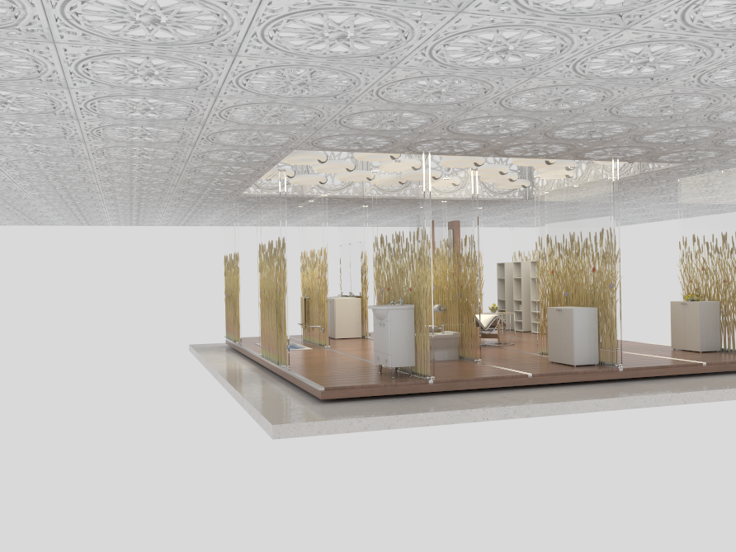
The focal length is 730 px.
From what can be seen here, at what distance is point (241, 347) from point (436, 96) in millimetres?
7627

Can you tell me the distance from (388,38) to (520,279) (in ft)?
36.4

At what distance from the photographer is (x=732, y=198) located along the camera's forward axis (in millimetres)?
10389

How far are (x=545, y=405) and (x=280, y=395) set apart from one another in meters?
2.94

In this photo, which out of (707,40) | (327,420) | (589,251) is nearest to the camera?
(707,40)

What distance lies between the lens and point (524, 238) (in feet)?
51.9

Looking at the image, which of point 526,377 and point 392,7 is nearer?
point 392,7

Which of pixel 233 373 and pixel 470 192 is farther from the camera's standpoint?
pixel 233 373

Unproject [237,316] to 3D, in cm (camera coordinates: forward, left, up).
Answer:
(1368, 245, -76)

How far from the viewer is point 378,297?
9.67m

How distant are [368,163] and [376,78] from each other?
8.61 m

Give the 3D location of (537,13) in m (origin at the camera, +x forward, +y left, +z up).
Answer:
(4.68, -1.08, 1.67)

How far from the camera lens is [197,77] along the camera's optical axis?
19.4 feet

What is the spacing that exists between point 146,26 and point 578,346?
21.3 feet

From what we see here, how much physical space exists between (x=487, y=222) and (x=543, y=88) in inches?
595

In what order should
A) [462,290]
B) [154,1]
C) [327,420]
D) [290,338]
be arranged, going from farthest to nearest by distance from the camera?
1. [290,338]
2. [462,290]
3. [327,420]
4. [154,1]

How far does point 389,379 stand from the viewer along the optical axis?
27.3 feet

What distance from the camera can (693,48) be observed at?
17.9ft

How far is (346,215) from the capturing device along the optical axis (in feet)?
50.4

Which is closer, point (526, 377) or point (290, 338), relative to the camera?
point (526, 377)

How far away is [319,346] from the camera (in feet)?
41.6

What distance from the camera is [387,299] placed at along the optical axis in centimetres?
933

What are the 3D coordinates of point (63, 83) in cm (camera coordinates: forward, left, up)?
(602, 250, 158)
